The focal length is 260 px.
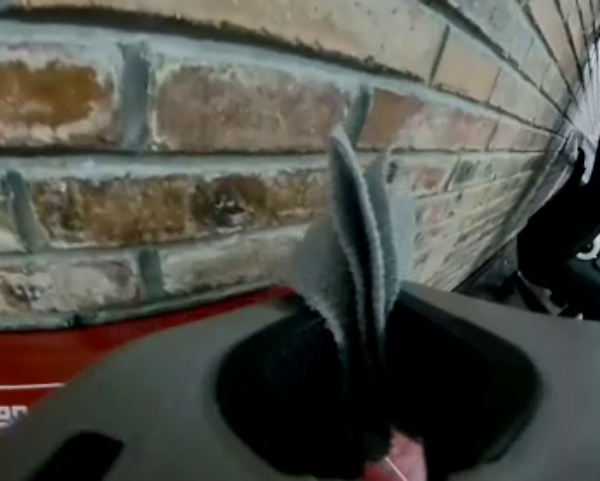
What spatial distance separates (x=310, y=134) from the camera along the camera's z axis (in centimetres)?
14.6

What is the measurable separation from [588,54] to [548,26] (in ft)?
1.462

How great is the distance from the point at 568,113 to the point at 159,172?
0.926 m

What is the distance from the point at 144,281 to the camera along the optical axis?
0.569 ft

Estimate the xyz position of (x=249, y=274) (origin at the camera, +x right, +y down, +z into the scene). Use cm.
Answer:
(-3.9, 2.7, 21.7)

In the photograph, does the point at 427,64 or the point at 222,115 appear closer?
the point at 222,115

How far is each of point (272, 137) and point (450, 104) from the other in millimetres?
166

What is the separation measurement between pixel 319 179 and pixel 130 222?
117mm

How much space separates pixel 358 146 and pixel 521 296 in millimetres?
1170

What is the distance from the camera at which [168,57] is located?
3.48 inches

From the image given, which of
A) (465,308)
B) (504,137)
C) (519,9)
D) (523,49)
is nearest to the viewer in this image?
(465,308)

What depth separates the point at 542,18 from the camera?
0.479ft

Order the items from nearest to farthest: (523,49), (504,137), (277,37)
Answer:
(277,37), (523,49), (504,137)

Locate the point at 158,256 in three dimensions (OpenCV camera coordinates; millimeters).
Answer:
(-88, 13, 164)

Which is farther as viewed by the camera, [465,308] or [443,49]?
[443,49]

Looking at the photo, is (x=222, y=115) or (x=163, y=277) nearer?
(x=222, y=115)

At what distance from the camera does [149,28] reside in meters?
0.077

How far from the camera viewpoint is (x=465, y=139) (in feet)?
0.767

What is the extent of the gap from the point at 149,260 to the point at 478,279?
1.197 meters

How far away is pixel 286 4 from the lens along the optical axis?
8.7cm

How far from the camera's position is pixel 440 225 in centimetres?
36.1

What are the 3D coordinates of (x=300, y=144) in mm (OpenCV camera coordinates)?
(-1, -56, 149)

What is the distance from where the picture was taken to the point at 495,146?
0.942 ft
